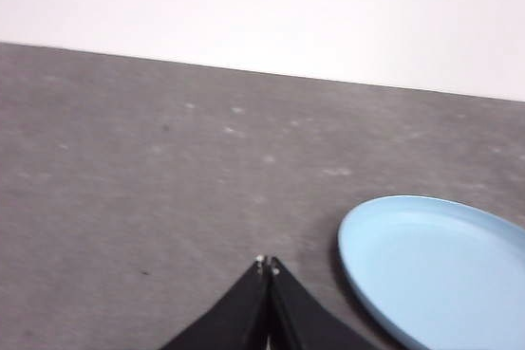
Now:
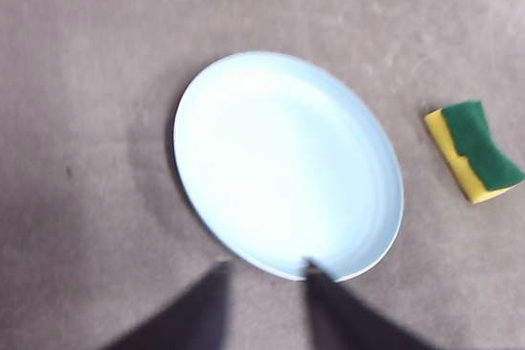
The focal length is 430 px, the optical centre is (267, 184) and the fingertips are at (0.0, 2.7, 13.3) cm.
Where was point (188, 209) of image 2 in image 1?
[360, 316]
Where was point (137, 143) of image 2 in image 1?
[306, 264]
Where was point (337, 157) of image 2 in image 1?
[516, 283]
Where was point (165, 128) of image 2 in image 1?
[329, 253]
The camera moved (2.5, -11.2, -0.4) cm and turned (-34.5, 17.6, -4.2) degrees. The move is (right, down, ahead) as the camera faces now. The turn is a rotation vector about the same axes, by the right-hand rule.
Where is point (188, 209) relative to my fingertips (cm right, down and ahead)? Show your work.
In image 1: (360, 316)
Lens distortion: small
With the camera's turn undone = (360, 316) rotated by (34.5, -17.6, 4.2) degrees = (222, 48)
Shift in y = 48 − 209 = -161 px
Pixels from centre = 48 − 184 = -136 px
Depth = (focal length × move down − pixels from centre × move ahead) / shift = (430 × (-11.2) − (-136) × (-0.4)) / (-161) = (-4816 − 54.4) / (-161) = -4870.4 / (-161) = 30.3 cm
Right of the camera = (x − centre x) × depth / focal length = (188 − 267) × 30.3 / 430 = -5.6 cm
Down from the camera = (y − centre y) × depth / focal length = (209 − 184) × 30.3 / 430 = 1.8 cm
Offset = (right, down, depth) − fingertips = (-5.6, 1.8, 30.3) − (0.0, 2.7, 13.3) = (-5.6, -0.9, 17.0) cm
Would closing now pinch that exact spot? no
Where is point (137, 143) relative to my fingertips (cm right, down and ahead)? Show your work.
In image 1: (306, 264)
Lens distortion: small
With the camera's turn undone = (306, 264) rotated by (34.5, -17.6, 4.2) degrees = (170, -13)
Shift in y = -13 − 143 = -156 px
Pixels from centre = -13 − 184 = -197 px
Depth = (focal length × move down − pixels from centre × move ahead) / shift = (430 × (-11.2) − (-197) × (-0.4)) / (-156) = (-4816 − 78.8) / (-156) = -4894.8 / (-156) = 31.4 cm
Right of the camera = (x − centre x) × depth / focal length = (137 − 267) × 31.4 / 430 = -9.5 cm
Down from the camera = (y − centre y) × depth / focal length = (143 − 184) × 31.4 / 430 = -3.0 cm
Offset = (right, down, depth) − fingertips = (-9.5, -3.0, 31.4) − (0.0, 2.7, 13.3) = (-9.5, -5.7, 18.1) cm
Would closing now pinch that exact spot? no
